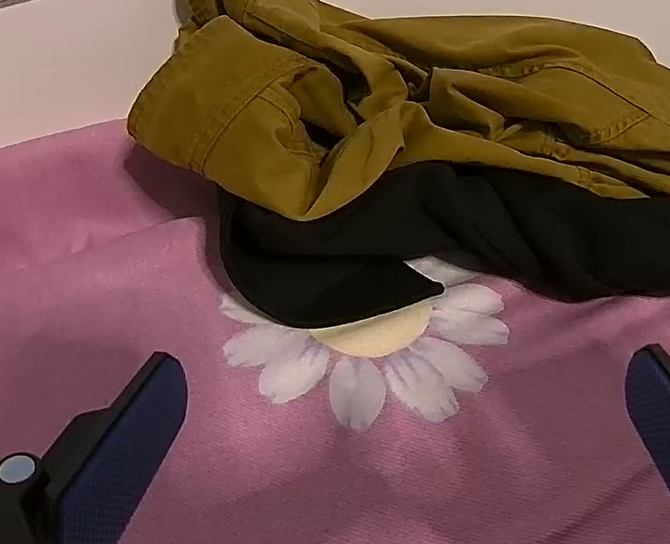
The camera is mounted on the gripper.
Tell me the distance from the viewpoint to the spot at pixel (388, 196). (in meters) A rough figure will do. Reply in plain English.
The estimated depth of the spot at pixel (388, 196) from the camera is 0.24 m.
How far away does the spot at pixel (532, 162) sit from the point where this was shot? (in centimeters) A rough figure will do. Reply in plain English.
From the viewpoint of this photo, the spot at pixel (532, 162) is 26 cm away.
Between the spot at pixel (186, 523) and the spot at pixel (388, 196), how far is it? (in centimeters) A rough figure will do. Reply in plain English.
The spot at pixel (388, 196) and the spot at pixel (186, 523) sit about 16 cm from each other.
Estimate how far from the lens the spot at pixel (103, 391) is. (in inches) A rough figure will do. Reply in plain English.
The z-distance from the camera to the spot at pixel (103, 391) is 9 in.
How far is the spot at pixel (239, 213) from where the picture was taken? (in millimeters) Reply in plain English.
The depth of the spot at pixel (239, 213) is 242 mm.
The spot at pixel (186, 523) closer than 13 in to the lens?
Yes.
